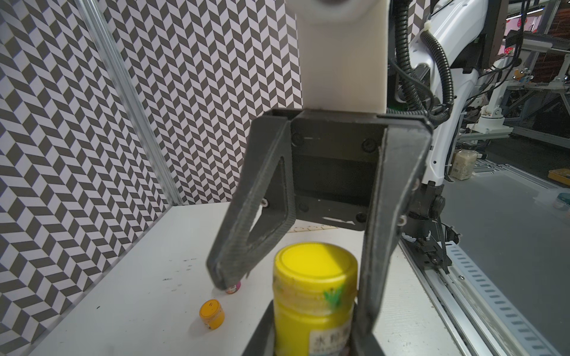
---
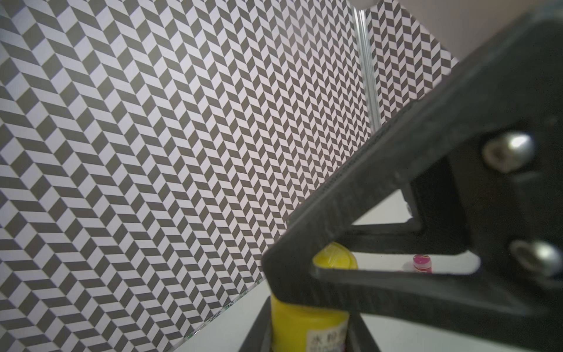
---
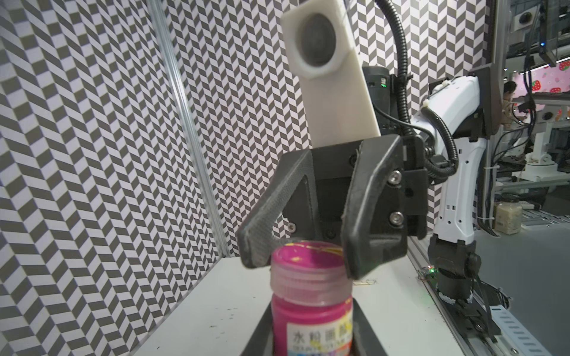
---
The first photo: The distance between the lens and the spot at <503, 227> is 49.4 cm.
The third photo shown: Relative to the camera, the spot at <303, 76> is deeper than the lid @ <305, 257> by 5.1 cm.
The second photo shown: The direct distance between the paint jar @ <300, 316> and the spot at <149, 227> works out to 46.8 cm.
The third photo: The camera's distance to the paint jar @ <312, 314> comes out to 6.6 cm.
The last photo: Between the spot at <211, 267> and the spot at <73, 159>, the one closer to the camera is the spot at <73, 159>.
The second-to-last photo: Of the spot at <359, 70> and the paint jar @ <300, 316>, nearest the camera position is the paint jar @ <300, 316>.
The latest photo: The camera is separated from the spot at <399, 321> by 42.3 cm.
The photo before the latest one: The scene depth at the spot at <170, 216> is 43.2 cm.
